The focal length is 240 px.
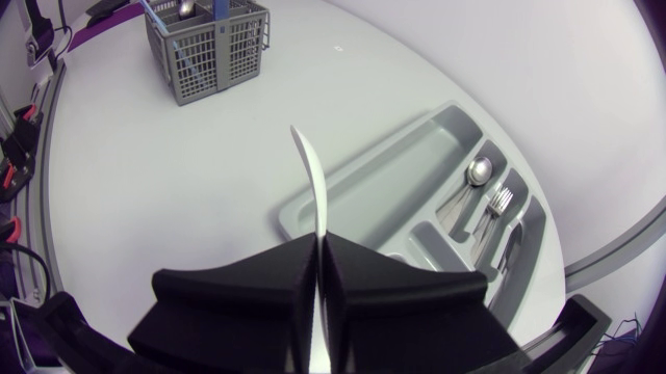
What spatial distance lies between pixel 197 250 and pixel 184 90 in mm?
214

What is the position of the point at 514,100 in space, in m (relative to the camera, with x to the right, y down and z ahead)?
(0.502, -0.197, 0.448)

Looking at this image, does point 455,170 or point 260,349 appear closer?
point 260,349

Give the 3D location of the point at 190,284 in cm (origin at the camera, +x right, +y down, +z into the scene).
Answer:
(-2.7, 2.2, 3.9)

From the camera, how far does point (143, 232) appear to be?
18.8cm

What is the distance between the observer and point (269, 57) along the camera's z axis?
394 mm

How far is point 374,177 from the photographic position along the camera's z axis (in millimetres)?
290

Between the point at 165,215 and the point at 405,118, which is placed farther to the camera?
the point at 405,118

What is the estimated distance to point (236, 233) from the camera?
21.8cm

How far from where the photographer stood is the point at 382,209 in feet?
0.889

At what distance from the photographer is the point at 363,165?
0.246m

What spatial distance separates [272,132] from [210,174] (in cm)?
9.6

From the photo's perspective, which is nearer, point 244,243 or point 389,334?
point 389,334

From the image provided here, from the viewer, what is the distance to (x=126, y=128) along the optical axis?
245 mm

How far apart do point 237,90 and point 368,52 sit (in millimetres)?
333

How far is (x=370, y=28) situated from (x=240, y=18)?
0.508 meters

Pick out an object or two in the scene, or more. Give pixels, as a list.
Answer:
- utensil (311, 178)

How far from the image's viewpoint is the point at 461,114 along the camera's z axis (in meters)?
0.351
